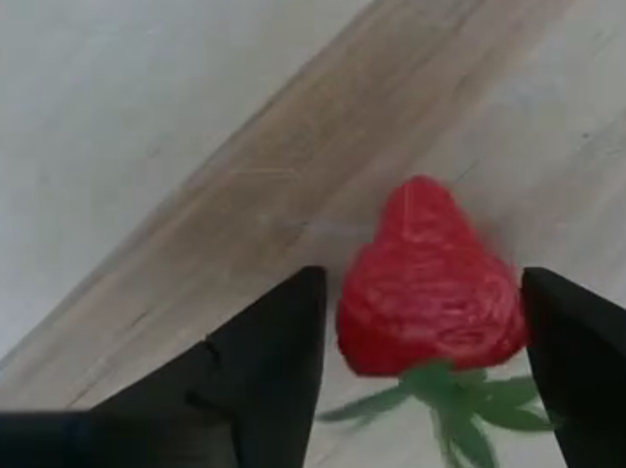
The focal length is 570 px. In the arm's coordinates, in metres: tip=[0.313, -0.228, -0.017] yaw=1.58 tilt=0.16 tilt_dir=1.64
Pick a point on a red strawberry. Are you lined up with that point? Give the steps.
Red strawberry: at (431, 308)
Going straight down, the gripper lands at: (427, 298)
Gap right in the picture ≈ -0.007 m
Gap up in the picture ≈ 0.015 m
Picture right, in the arm's axes = (cos(yaw), sin(yaw)) = (cos(1.58), sin(1.58)) = (-0.009, 1.000)
Picture up, in the arm's axes = (-sin(yaw), cos(yaw)) = (-1.000, -0.009)
Move = gap right · picture right + gap up · picture up = -0.007 · (-0.009, 1.000) + 0.015 · (-1.000, -0.009) = (-0.015, -0.007) m
Goal = tip + move = (0.313, -0.228) + (-0.015, -0.007) = (0.298, -0.235) m
Distance to move = √((-0.015)² + (-0.007)²) = 0.017 m
Lined up (within 0.02 m)? 0.017 < 0.02, so yes
